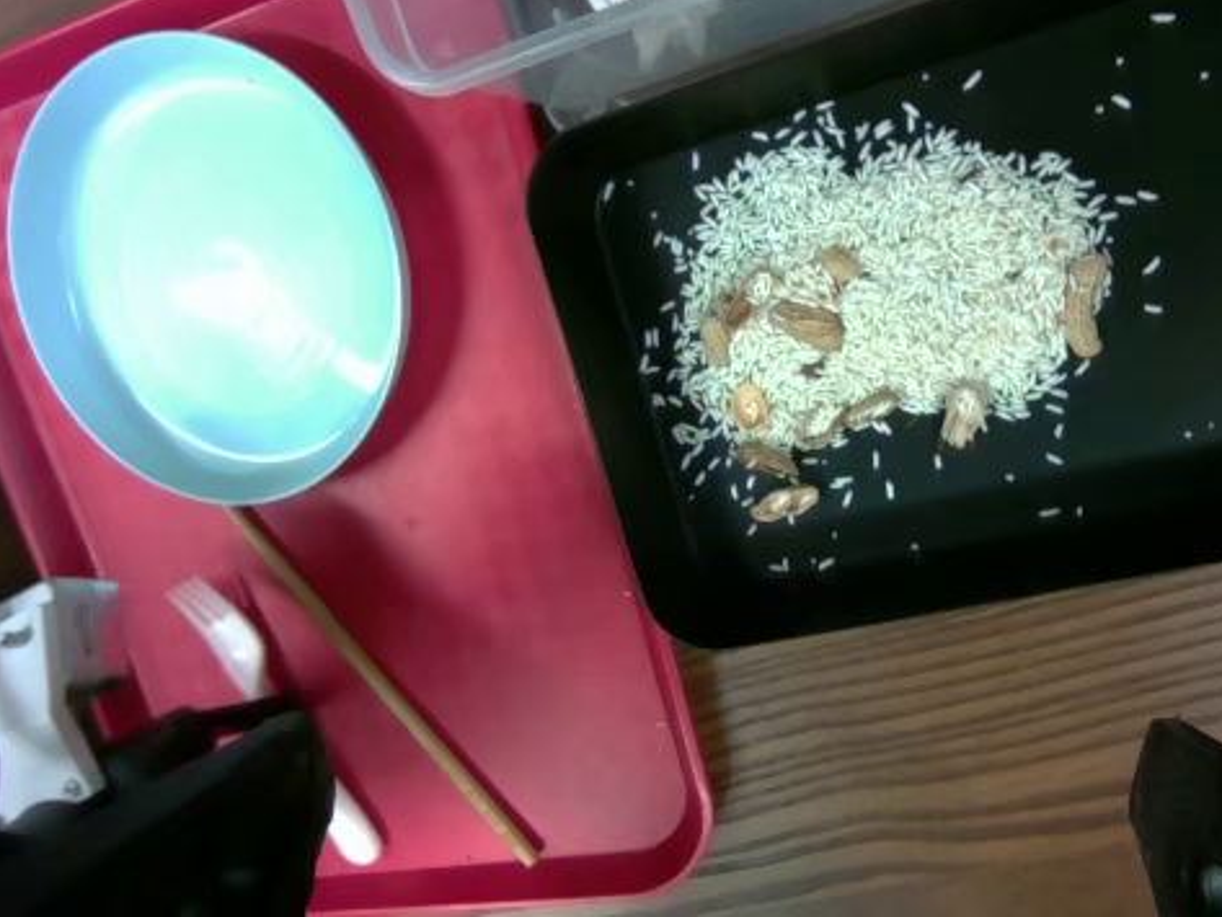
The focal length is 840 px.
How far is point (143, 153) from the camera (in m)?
0.344
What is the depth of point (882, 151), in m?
0.289
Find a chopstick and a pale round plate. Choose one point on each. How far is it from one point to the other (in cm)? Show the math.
Chopstick: pixel (241, 515), depth ≈ 37.5 cm
Pale round plate: pixel (207, 262), depth ≈ 35.0 cm
Offset across the image ≈ 10.8 cm
Depth offset = 37.5 - 35.0 = 2.5 cm
Distance = sqrt(offset across the image^2 + depth offset^2) = sqrt(10.8^2 + 2.5^2) = 11.1 cm
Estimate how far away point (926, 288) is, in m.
0.294
